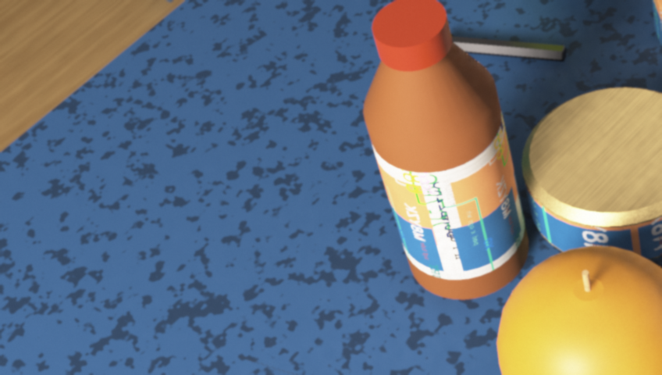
camera distance the hex key at x=511, y=48 minus the bottle at x=443, y=155	16.3 centimeters.
Distance (the hex key at x=511, y=48, the bottle at x=443, y=155)	18.0 centimeters.
measured depth of pixel x=424, y=158	58.5 centimeters.
pixel x=368, y=160 camera range	72.6 centimeters.
pixel x=545, y=21 to pixel x=405, y=191 straight line	19.9 centimeters.
